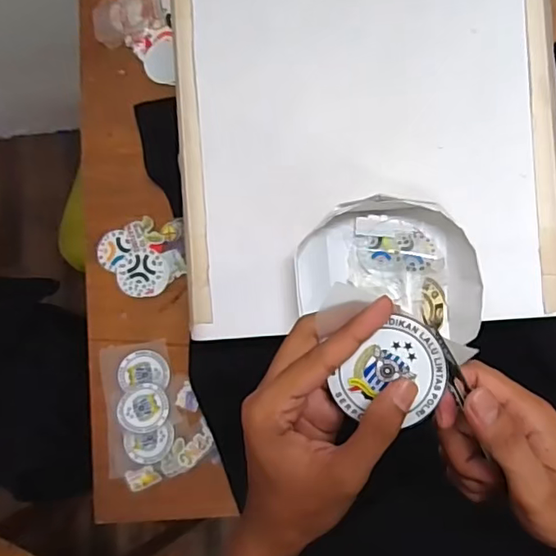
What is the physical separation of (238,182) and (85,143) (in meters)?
0.320

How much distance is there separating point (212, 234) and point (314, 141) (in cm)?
14.8

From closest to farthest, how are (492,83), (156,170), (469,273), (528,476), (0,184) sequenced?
1. (528,476)
2. (469,273)
3. (492,83)
4. (156,170)
5. (0,184)

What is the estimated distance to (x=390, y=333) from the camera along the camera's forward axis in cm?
28.3

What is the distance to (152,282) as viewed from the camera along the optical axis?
77.9 centimetres

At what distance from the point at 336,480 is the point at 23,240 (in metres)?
1.669

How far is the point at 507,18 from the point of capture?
55.7cm

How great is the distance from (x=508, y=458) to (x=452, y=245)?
301mm

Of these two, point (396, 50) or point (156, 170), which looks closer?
point (396, 50)

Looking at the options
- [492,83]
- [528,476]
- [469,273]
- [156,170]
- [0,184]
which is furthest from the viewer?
[0,184]

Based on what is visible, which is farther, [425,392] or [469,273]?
[469,273]

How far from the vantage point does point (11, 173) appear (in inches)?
71.13

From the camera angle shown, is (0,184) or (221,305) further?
(0,184)

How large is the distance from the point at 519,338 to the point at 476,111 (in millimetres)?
270

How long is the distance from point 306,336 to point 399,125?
0.361 m

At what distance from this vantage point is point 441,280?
20.65 inches

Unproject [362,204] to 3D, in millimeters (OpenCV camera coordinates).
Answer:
(84, -69, 513)

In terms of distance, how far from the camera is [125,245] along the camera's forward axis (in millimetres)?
788

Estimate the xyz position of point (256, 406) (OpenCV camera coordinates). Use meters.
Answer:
(-0.010, 0.069, 0.282)

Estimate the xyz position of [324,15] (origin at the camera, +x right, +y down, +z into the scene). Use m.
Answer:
(0.056, -0.277, 0.608)

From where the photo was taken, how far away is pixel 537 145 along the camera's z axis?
53.3 cm

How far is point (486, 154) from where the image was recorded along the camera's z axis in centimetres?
54.8

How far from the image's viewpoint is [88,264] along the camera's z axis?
81.2 cm
